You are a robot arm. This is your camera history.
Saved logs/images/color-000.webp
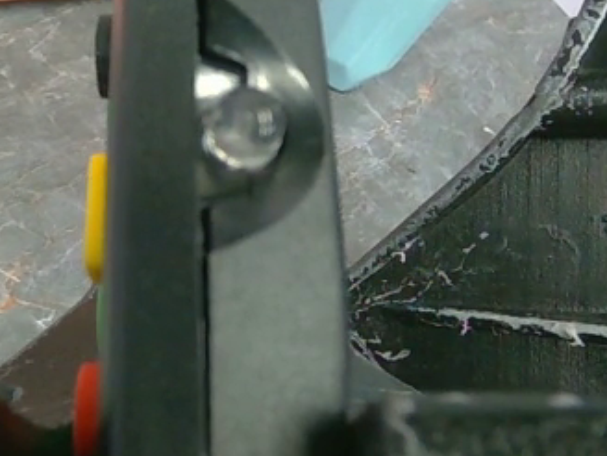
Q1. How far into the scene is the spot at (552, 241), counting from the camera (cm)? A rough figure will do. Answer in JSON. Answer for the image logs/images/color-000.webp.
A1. {"result_cm": 13}

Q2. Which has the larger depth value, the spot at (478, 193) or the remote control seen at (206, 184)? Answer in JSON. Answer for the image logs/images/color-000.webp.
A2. {"result": "spot at (478, 193)"}

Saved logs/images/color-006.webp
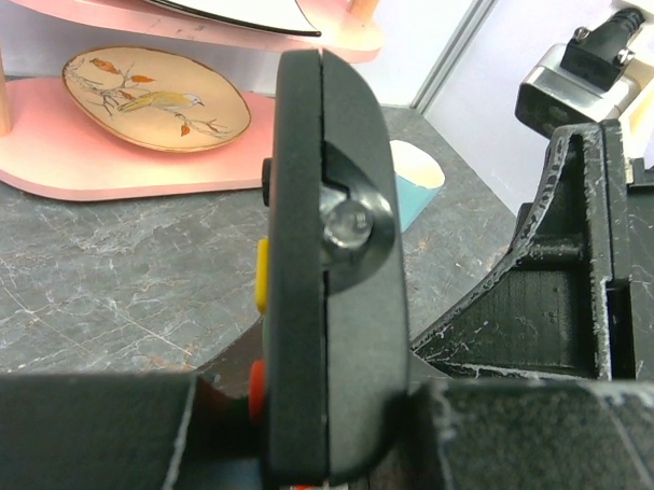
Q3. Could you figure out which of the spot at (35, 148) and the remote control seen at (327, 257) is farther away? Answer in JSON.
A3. {"result": "spot at (35, 148)"}

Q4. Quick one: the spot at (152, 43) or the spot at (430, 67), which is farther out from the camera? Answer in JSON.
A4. {"result": "spot at (430, 67)"}

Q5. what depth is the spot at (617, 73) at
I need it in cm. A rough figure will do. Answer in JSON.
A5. {"result_cm": 16}

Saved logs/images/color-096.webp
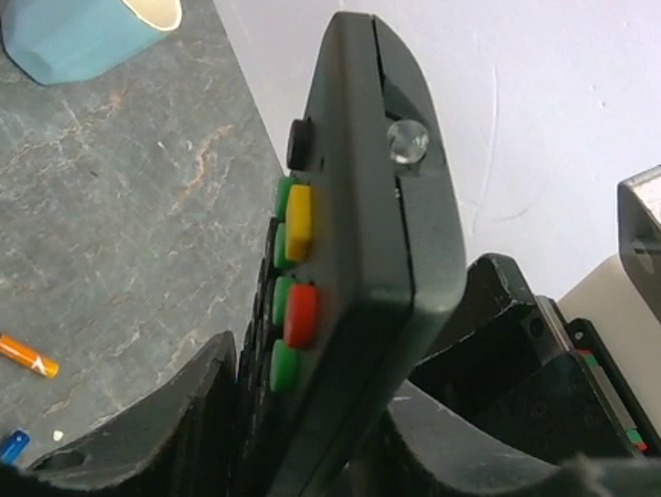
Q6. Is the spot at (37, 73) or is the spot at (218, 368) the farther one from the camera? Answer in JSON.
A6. {"result": "spot at (37, 73)"}

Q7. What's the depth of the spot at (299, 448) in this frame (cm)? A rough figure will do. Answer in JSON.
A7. {"result_cm": 8}

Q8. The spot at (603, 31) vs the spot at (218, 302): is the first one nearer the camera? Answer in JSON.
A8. {"result": false}

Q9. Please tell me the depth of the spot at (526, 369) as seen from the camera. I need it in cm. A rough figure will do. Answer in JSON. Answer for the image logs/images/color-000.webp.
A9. {"result_cm": 13}

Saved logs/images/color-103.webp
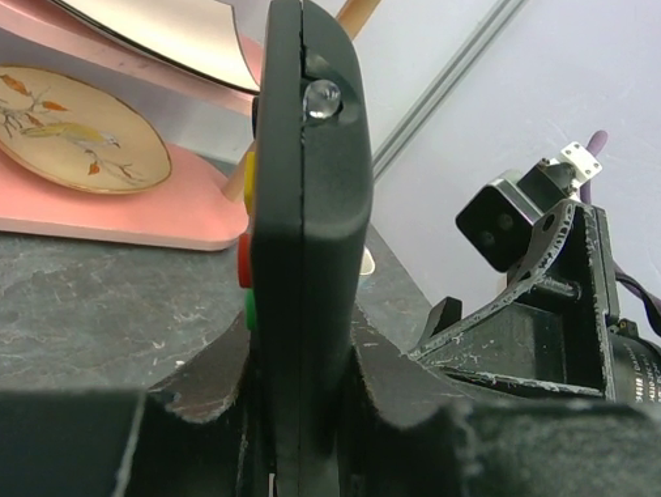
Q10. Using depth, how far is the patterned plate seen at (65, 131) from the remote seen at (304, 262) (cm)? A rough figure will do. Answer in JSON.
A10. {"result_cm": 53}

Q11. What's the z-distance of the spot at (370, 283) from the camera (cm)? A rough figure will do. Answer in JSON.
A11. {"result_cm": 77}

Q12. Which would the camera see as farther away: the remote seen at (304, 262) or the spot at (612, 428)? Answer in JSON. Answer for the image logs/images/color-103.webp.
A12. {"result": "remote seen at (304, 262)"}

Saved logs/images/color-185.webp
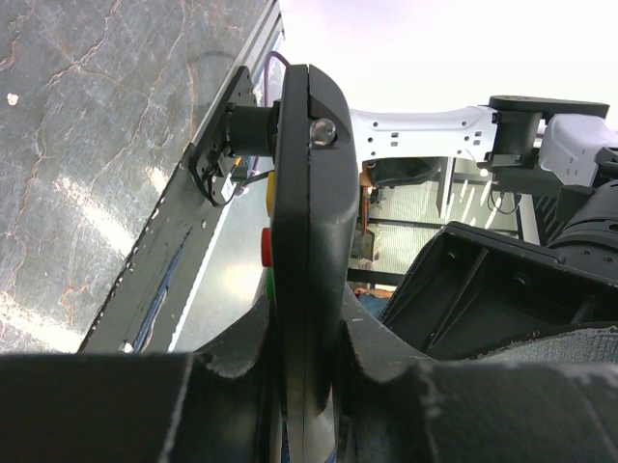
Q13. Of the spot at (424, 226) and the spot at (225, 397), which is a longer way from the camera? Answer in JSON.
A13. {"result": "spot at (424, 226)"}

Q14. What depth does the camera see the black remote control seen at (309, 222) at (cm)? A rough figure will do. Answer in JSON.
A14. {"result_cm": 6}

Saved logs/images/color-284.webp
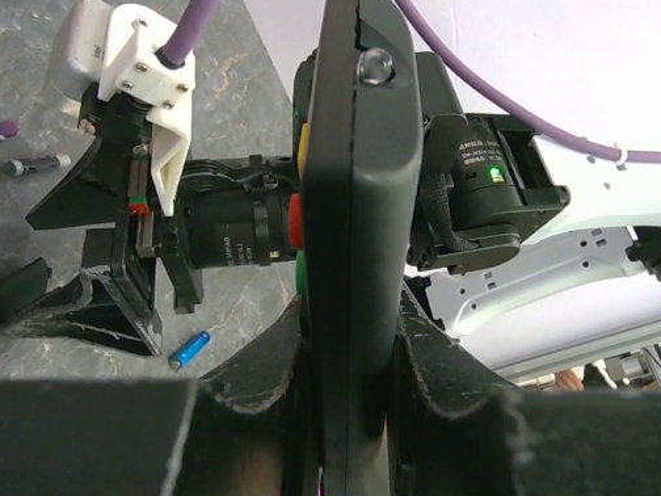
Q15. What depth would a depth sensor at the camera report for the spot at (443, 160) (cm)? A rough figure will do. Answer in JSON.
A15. {"result_cm": 23}

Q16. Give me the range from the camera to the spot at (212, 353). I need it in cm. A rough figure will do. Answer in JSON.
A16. {"result_cm": 43}

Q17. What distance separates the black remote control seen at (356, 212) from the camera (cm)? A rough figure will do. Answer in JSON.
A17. {"result_cm": 6}

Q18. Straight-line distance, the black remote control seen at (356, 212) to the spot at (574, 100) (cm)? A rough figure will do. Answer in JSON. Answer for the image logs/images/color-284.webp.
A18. {"result_cm": 78}

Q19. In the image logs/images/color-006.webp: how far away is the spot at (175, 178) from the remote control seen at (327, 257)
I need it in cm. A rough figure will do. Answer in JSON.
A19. {"result_cm": 42}

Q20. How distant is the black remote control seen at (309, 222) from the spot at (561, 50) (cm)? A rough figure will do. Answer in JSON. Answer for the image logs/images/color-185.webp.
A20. {"result_cm": 76}

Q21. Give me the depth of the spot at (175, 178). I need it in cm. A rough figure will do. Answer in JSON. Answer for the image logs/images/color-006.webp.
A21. {"result_cm": 44}

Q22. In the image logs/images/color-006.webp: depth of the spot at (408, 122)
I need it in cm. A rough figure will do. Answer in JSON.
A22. {"result_cm": 84}

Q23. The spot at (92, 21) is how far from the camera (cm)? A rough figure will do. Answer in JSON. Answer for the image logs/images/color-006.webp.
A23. {"result_cm": 29}

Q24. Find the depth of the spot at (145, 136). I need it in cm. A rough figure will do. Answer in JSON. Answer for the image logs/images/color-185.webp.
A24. {"result_cm": 34}

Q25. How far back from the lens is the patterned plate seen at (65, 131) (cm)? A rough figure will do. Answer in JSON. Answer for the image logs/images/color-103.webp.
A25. {"result_cm": 51}

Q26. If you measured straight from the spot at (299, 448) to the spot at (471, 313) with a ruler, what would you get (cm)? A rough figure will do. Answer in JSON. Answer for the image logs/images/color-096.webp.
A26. {"result_cm": 11}

